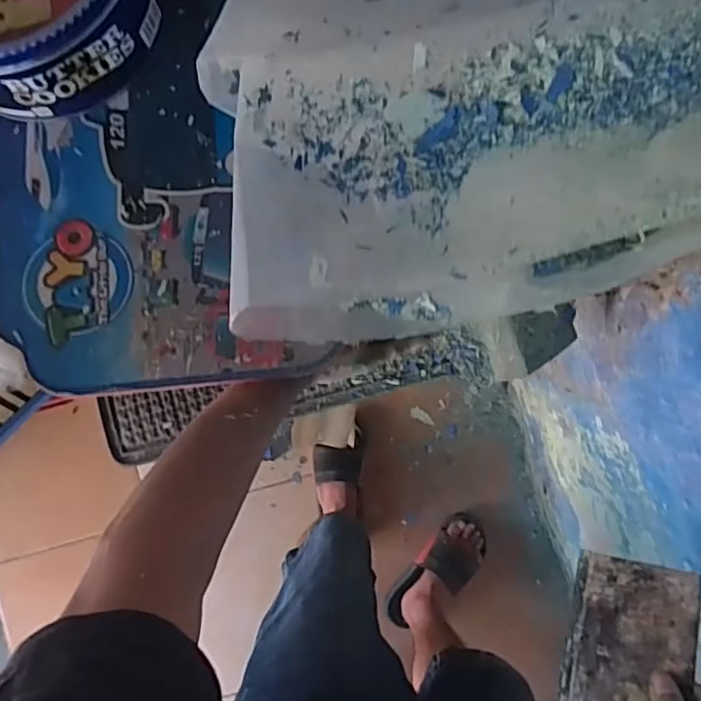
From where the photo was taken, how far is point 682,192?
26.5 centimetres

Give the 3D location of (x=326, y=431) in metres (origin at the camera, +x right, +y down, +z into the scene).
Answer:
(-0.040, 0.128, 0.981)

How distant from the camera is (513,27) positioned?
305 millimetres

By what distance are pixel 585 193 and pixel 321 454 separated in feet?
3.310

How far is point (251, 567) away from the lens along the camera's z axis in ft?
4.139

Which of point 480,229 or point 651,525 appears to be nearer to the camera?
point 480,229

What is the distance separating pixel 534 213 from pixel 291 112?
151 mm

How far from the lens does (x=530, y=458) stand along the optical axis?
124.6 cm

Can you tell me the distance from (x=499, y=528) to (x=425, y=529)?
0.488 feet

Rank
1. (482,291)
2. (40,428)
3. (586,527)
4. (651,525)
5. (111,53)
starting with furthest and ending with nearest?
(40,428), (586,527), (651,525), (111,53), (482,291)

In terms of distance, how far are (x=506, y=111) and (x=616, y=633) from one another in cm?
38.6

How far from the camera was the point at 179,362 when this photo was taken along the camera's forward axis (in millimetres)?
444

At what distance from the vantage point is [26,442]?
4.716ft

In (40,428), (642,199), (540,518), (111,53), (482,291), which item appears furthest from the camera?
(40,428)

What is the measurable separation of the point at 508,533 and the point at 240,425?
987 millimetres

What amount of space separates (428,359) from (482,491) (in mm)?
797

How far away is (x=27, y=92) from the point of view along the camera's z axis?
17.01 inches

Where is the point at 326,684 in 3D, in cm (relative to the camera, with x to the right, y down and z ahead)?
(-2.3, 32.3, 60.6)

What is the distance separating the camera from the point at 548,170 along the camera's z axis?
0.302m

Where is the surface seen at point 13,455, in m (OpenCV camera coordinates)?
(-0.794, 0.246, 1.425)

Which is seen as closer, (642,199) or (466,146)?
(642,199)

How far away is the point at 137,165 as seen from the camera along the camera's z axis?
0.469m
